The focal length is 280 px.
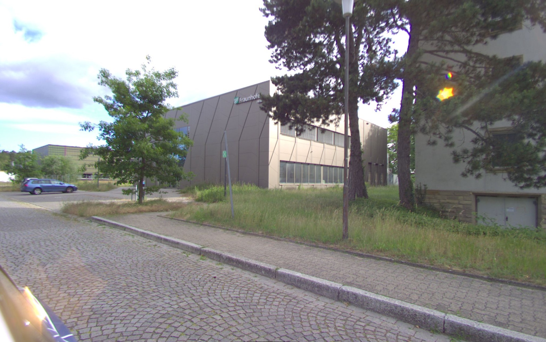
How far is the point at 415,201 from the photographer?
1391 cm

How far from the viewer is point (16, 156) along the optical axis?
3517cm

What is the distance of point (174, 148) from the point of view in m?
13.6

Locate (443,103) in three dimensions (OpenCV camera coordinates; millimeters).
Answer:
(4738, -1758, 7694)

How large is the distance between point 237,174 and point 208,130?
656 cm

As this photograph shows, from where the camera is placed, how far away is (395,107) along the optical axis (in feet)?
27.2

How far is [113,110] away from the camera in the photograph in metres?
14.4

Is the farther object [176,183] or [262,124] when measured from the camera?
[262,124]

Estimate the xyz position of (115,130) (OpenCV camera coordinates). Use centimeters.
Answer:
(-697, -175, 1291)

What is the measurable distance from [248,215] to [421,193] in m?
12.6

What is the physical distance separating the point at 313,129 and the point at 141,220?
24.1 feet

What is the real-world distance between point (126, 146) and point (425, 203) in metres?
16.3

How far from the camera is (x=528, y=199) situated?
1397cm

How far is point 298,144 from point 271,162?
15.0 feet

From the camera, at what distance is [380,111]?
19232 millimetres

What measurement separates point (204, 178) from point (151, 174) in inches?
494

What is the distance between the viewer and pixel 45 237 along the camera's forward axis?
7.31 metres

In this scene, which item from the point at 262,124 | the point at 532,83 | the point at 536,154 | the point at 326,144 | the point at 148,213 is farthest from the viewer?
the point at 326,144

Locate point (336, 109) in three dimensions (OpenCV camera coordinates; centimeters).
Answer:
(234, -202, 978)

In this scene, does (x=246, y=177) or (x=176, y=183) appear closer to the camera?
(x=176, y=183)

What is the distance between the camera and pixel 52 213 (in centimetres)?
1316

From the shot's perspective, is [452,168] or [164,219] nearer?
[164,219]

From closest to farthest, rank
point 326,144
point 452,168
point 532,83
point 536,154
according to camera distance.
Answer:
point 536,154, point 532,83, point 452,168, point 326,144
